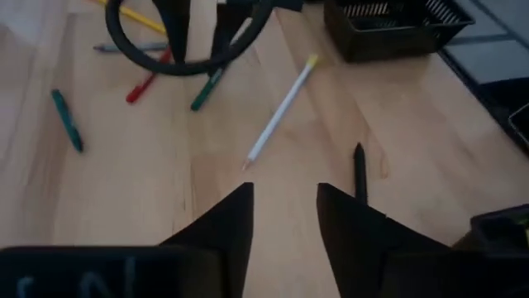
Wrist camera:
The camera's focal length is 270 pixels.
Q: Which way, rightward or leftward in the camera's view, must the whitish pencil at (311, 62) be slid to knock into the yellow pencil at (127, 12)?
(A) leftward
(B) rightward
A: (A)
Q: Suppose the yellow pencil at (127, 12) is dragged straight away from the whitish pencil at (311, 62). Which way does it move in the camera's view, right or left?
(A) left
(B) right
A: (A)
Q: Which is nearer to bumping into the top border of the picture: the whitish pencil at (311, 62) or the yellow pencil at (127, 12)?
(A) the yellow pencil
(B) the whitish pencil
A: (A)
